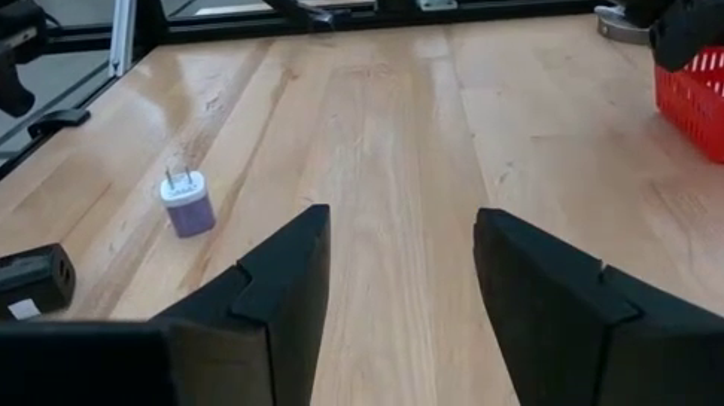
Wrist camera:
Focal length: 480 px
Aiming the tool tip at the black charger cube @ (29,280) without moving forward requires 19.8 cm left and 11.5 cm down.
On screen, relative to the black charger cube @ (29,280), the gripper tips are higher.
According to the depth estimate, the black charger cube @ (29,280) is 27.6 cm from the camera.
